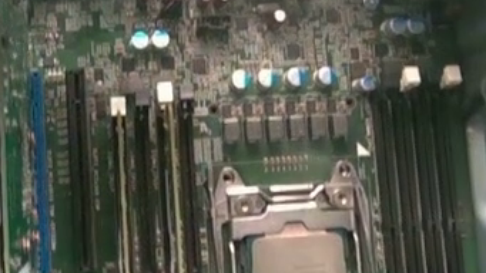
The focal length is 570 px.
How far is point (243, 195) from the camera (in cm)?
26.0
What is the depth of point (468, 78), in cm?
27.4
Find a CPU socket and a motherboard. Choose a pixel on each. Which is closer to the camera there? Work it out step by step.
CPU socket: pixel (292, 242), depth ≈ 25.7 cm
Motherboard: pixel (20, 169), depth ≈ 21.0 cm
Compare the depths: 21.0 < 25.7
Closer: motherboard
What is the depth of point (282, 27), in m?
0.273
